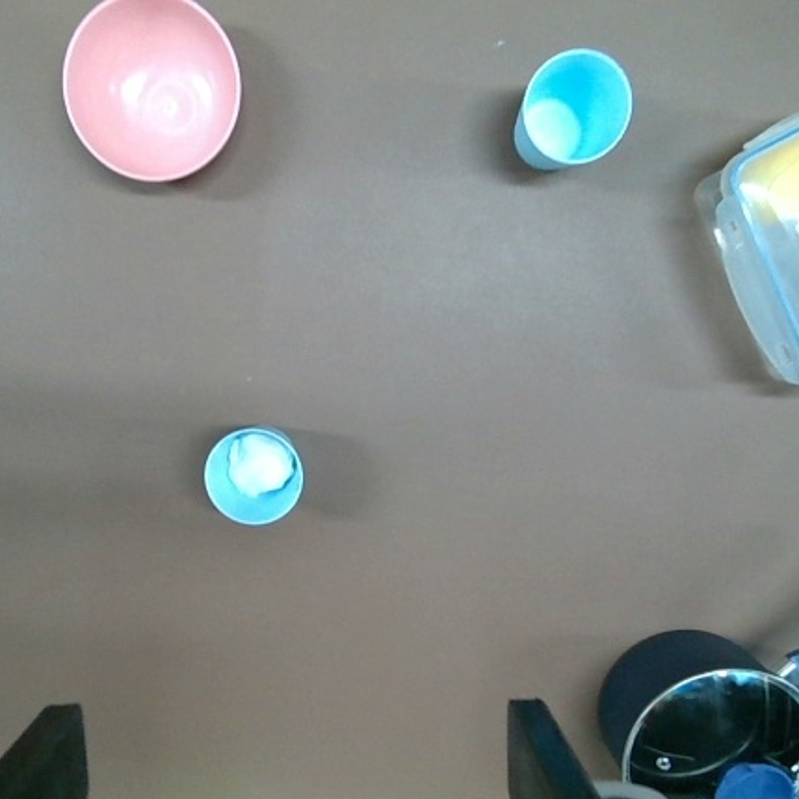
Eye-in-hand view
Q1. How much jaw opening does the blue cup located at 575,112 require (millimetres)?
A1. 85 millimetres

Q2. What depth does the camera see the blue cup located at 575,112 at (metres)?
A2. 0.575 metres

